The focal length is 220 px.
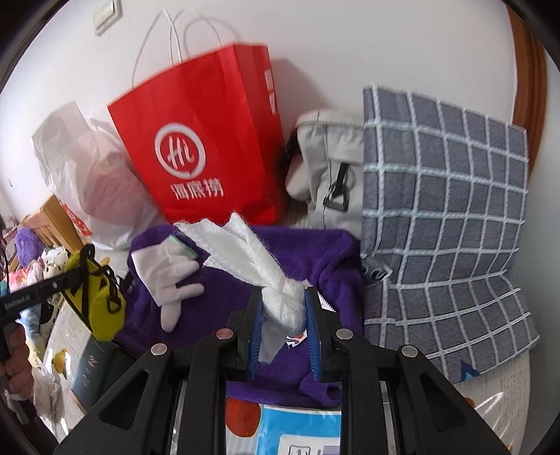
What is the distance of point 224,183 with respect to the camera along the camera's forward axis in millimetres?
281

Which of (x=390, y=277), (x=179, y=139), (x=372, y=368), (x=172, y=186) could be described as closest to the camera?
(x=372, y=368)

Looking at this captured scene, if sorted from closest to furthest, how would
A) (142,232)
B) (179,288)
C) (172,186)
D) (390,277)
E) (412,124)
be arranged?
1. (412,124)
2. (390,277)
3. (179,288)
4. (172,186)
5. (142,232)

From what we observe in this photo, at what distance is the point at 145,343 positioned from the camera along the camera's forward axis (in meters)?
0.220

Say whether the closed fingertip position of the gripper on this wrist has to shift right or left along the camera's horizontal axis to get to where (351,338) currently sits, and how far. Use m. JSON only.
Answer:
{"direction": "right", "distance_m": 0.023}

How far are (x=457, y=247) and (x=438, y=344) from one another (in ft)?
0.365

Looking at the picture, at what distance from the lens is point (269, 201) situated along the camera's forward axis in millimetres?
299

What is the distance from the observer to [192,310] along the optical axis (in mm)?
255

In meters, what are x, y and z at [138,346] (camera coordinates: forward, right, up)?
(0.197, -0.181, -0.134)

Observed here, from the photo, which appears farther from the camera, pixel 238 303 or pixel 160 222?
pixel 160 222

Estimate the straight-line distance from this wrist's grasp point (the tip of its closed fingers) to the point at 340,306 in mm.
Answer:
107

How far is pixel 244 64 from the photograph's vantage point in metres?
0.177

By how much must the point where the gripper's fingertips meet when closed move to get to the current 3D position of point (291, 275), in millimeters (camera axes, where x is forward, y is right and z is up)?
(142, 7, -11)

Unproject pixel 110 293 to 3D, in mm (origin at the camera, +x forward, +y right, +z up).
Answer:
(144, -159, -50)

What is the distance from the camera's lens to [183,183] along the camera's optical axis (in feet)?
0.954

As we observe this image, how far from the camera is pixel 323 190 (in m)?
0.276

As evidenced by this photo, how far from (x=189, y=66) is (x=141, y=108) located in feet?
0.313

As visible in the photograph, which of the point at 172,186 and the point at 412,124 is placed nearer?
the point at 412,124

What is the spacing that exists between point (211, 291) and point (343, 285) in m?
0.172

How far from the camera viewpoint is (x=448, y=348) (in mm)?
155

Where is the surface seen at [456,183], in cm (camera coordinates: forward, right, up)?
(16.6, 17.8, 5.7)

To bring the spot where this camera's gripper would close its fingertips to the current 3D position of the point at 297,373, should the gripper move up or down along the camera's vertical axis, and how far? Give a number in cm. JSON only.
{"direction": "down", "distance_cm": 10.1}

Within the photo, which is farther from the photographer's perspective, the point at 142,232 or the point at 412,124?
the point at 142,232

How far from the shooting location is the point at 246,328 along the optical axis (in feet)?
0.251

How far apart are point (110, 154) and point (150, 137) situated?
0.170m

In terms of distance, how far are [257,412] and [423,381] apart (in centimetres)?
19.3

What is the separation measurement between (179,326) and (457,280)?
0.363 metres
